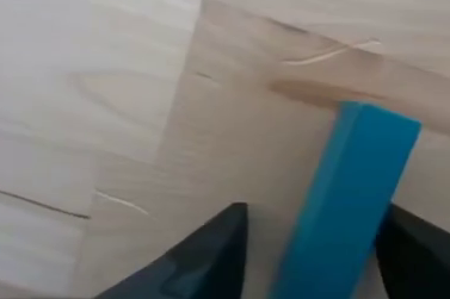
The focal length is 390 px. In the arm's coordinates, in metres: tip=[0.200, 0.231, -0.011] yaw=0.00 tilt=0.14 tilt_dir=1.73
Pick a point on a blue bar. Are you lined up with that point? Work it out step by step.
Blue bar: at (343, 225)
Where the gripper would land: (316, 217)
Offset right in the image ≈ 0.004 m
Offset up in the image ≈ 0.007 m (measured in the arm's xy plane; from this camera angle, the point appears below the landing spot)
Image right, in the arm's axes = (cos(yaw), sin(yaw)) = (cos(0.00), sin(0.00)) = (1.000, 0.000)
Image up, in the arm's axes = (-sin(yaw), cos(yaw)) = (0.000, 1.000)
Move = offset right * image right + offset up * image up = 0.004 * (1.000, 0.000) + 0.007 * (0.000, 1.000) = (0.004, 0.007) m
Goal = tip + move = (0.200, 0.231) + (0.004, 0.007) = (0.204, 0.238) m
Distance to move = sqrt(0.004^2 + 0.007^2) = 0.008 m
Lined up (within 0.02 m)? 0.008 < 0.02, so yes
